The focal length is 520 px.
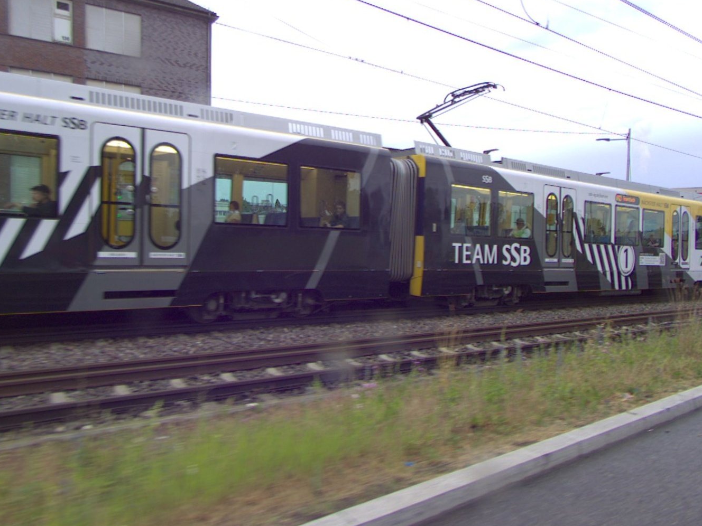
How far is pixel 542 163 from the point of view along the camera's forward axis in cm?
1483

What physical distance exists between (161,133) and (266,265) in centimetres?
280

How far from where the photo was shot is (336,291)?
1026 cm

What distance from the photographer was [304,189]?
1225cm

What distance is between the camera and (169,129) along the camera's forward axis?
26.5 feet

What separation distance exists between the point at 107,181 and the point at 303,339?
4971 millimetres

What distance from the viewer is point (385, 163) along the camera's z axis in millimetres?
10871

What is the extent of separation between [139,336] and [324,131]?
517 cm

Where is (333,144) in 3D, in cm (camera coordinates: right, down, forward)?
(-35, -220, 1005)

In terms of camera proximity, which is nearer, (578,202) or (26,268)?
(26,268)

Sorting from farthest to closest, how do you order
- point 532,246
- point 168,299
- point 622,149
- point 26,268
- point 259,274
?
point 622,149, point 532,246, point 259,274, point 168,299, point 26,268

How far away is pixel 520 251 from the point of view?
13827 millimetres

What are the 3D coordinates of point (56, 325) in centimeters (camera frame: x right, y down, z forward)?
(-479, 99, 803)

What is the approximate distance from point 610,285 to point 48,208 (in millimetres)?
15794

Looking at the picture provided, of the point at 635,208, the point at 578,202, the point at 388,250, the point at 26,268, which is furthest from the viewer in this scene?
the point at 635,208

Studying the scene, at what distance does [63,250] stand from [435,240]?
301 inches

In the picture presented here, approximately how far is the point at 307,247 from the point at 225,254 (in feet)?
5.39

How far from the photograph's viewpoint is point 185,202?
27.2 feet

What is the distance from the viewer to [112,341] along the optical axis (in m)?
7.78

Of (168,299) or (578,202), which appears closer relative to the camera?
(168,299)

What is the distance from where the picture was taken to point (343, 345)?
25.8ft

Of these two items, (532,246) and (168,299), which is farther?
(532,246)

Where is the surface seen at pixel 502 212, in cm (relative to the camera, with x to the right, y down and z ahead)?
(474, -154, 1704)
